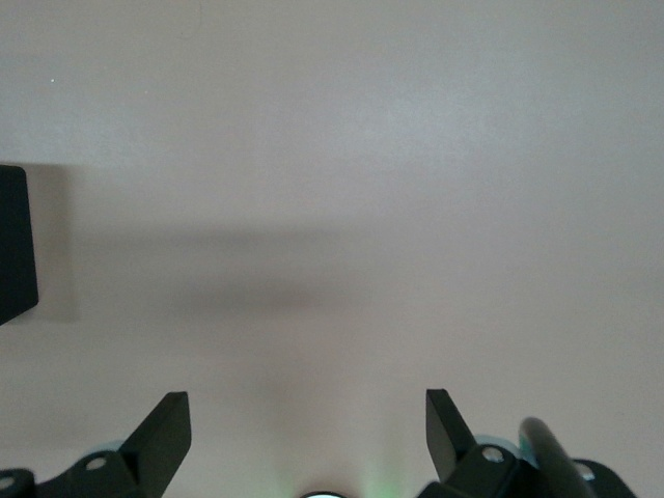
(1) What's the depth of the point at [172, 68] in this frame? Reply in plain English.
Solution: The range from the camera to the point at [172, 68] is 57.4 cm.
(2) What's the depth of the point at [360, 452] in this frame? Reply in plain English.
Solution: The range from the camera to the point at [360, 452] is 68.2 cm.
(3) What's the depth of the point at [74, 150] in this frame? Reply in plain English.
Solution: The range from the camera to the point at [74, 150] is 60.5 cm.
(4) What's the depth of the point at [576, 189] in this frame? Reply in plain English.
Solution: The range from the camera to the point at [576, 189] is 57.5 cm.
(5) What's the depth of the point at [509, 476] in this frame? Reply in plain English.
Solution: The range from the camera to the point at [509, 476] is 10.1 cm.
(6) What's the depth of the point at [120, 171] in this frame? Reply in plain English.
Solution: The range from the camera to the point at [120, 171] is 60.8 cm.
